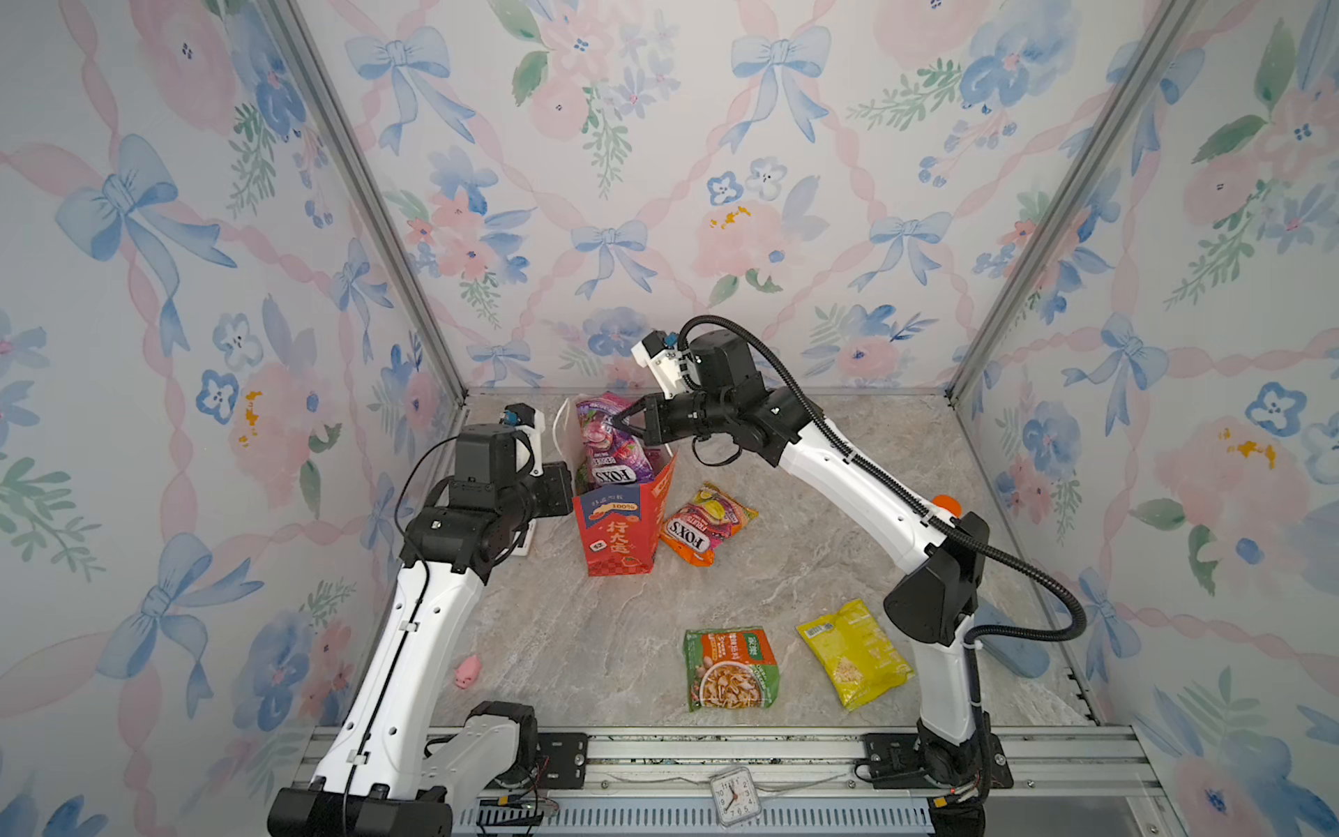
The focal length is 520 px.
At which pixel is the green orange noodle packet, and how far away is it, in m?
(728, 668), 0.833 m
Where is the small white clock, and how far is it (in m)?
(737, 799), 0.708 m
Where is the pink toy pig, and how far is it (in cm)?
(466, 674), 81.2 cm
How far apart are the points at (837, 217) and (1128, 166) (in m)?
0.428
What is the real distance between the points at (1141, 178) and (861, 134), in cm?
41.5
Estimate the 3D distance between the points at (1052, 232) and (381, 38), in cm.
112.6
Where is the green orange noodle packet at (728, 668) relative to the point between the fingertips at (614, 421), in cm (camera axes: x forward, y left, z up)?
8.6, -17.1, -39.1
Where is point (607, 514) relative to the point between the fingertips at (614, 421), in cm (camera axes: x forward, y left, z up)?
5.1, 1.8, -14.0
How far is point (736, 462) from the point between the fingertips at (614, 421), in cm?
18.5
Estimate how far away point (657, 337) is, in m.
0.688
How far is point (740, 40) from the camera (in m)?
0.756
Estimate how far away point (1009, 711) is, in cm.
80.3
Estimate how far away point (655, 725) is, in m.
0.793
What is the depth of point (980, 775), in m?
0.668
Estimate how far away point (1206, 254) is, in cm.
67.8
